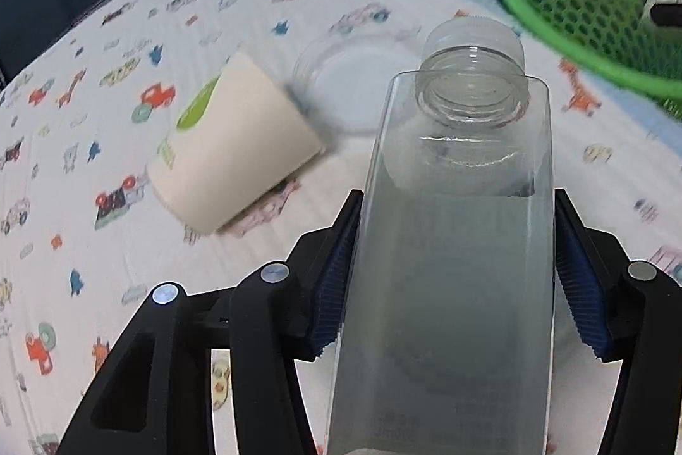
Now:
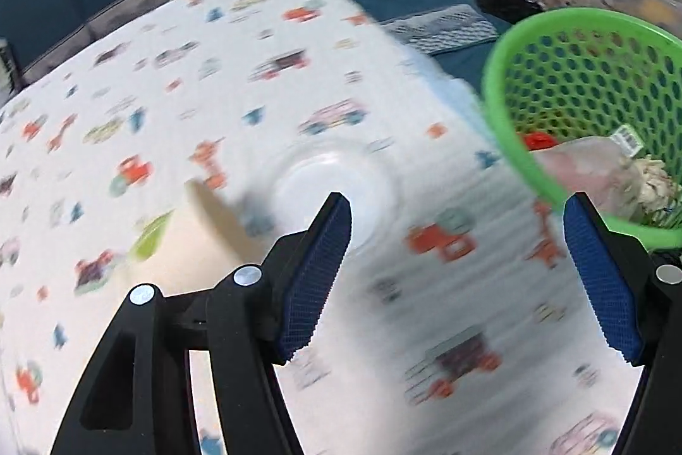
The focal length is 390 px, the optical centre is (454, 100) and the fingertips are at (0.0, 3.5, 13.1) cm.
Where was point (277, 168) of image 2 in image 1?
[311, 63]
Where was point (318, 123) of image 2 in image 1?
[346, 25]
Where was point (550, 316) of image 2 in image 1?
[599, 157]
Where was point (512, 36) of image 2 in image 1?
out of view
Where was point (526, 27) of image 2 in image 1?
out of view
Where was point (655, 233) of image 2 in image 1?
[674, 83]
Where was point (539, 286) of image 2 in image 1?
[582, 132]
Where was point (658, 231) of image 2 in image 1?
[676, 82]
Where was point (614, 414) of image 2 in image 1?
out of view
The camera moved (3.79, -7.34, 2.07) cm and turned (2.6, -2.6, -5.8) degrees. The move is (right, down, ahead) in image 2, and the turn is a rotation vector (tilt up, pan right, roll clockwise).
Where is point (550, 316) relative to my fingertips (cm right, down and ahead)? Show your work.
Same point in image 1: (599, 157)
Lens distortion: too large to triangulate
Depth by eye ≈ 20.0 cm
Right of the camera ≈ 5.7 cm
Down from the camera ≈ 12.8 cm
Offset = (right, down, depth) - fingertips = (5.7, 12.8, 20.0) - (0.0, 3.5, 13.1) = (5.7, 9.3, 6.9) cm
Between the fingers? no
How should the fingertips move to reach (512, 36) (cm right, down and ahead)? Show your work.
Same point in image 1: out of view, so can't triangulate
Depth by eye ≈ 35.5 cm
Right of the camera = (x - centre x) × depth / focal length = (512 - 454) × 35.5 / 390 = 5.3 cm
Down from the camera = (y - centre y) × depth / focal length = (36 - 100) × 35.5 / 390 = -5.8 cm
Offset = (right, down, depth) - fingertips = (5.3, -5.8, 35.5) - (0.0, 3.5, 13.1) = (5.3, -9.3, 22.4) cm
Between the fingers? no
